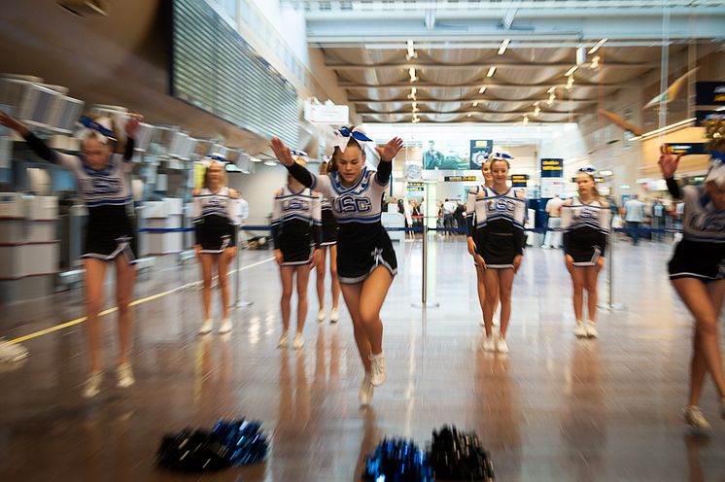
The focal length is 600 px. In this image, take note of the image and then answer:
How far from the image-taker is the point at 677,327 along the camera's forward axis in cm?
713

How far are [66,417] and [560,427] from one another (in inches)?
126

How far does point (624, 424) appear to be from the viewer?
3826mm

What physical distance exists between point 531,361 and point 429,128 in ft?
116

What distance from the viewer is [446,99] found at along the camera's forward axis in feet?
104

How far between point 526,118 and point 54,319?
3377 centimetres

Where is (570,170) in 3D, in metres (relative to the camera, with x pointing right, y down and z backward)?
(10.61, -3.59, -30.52)

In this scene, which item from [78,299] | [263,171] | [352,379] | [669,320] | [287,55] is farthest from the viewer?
[263,171]

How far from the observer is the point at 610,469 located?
122 inches

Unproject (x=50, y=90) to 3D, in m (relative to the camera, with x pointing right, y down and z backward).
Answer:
(-4.06, -1.95, -7.79)

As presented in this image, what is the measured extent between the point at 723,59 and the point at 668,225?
14.8 m

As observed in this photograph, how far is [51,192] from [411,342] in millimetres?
6607

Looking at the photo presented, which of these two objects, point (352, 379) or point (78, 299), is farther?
point (78, 299)

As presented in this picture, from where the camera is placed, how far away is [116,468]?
10.2ft

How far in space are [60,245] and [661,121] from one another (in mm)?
16059

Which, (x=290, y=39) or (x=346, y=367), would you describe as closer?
(x=346, y=367)

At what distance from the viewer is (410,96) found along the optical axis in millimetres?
31078

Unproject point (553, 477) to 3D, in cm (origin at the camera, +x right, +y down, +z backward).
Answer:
(96, 119, -301)

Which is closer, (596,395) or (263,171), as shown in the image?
(596,395)

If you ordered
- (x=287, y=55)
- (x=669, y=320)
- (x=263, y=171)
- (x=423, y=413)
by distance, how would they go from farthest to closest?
1. (x=263, y=171)
2. (x=287, y=55)
3. (x=669, y=320)
4. (x=423, y=413)

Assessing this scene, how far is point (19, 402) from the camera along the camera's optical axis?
168 inches

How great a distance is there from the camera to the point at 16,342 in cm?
626

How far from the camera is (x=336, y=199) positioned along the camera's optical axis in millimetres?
4121
